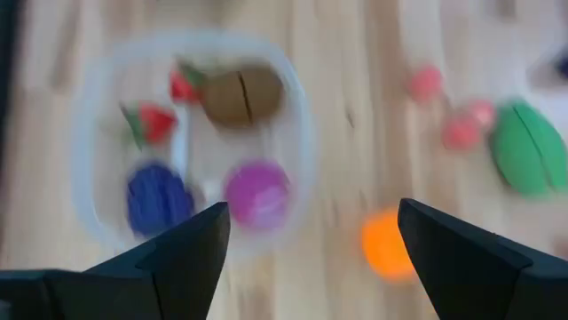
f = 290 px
Operator: I need the width of the ball @ x=257, y=187. Report lengths in millimetres. Return JSON.
Robot: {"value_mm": 47}
Operator: Jaw opening for the red strawberry @ x=153, y=121 in millimetres? Return JSON.
Robot: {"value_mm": 35}
Operator: Between the red strawberry @ x=153, y=121 and the ball @ x=257, y=187, how far is it in millimetres? Return JSON.
Robot: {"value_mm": 101}
